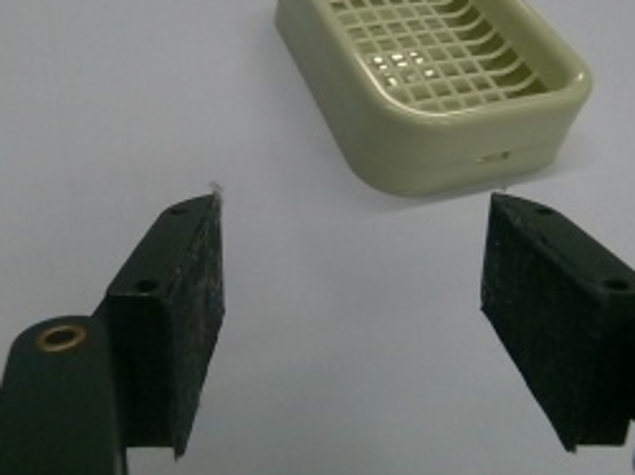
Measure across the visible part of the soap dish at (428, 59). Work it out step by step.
Physical span ≈ 9.1 cm
Opposite edges: (319, 105), (521, 0)
Apparent span = √((521 - 319)² + (105 - 0)²) = 228 px
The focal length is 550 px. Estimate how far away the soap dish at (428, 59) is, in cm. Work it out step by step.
Depth = focal length · physical span / apparent span = 550 · 9.1 / 228 = 22.0 cm
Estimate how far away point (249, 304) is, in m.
0.161
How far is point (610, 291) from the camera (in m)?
0.070
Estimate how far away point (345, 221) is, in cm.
18.2
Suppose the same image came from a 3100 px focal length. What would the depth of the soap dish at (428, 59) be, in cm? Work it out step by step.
Depth = focal length · physical span / apparent span = 3100 · 9.1 / 228 = 123.7 cm
